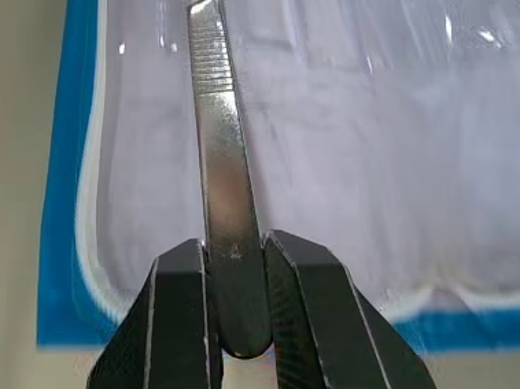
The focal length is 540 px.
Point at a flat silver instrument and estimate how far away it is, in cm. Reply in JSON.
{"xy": [217, 128], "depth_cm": 12.2}
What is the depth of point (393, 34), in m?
0.163
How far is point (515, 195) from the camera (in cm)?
14.5
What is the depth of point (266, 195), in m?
0.140
